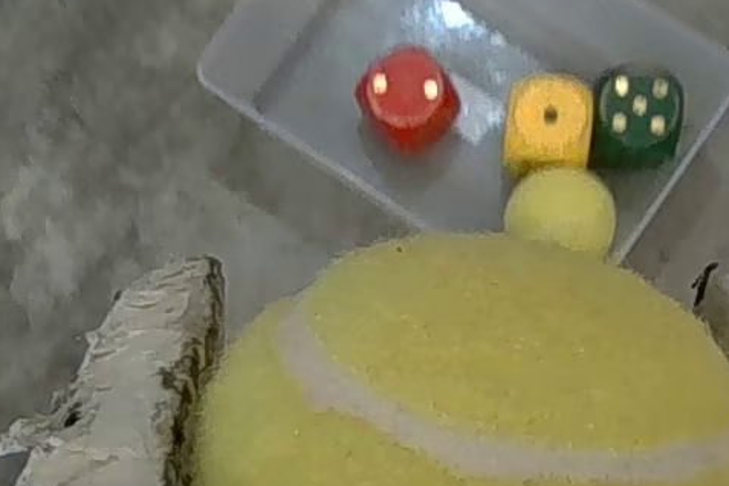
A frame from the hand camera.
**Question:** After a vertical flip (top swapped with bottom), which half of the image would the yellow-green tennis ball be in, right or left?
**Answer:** right

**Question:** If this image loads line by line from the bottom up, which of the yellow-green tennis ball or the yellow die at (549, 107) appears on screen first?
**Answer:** the yellow-green tennis ball

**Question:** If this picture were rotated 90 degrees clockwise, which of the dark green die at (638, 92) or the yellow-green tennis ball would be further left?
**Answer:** the yellow-green tennis ball

